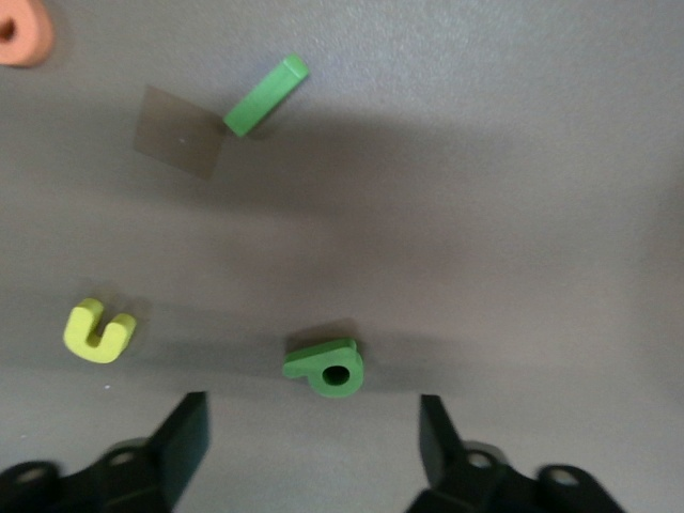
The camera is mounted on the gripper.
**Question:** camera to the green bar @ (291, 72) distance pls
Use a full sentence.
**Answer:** Along the camera's viewing axis, the green bar @ (291, 72) is 0.132 m out.

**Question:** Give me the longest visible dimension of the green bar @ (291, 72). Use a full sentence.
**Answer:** A ruler laid along the green bar @ (291, 72) would read about 0.033 m.

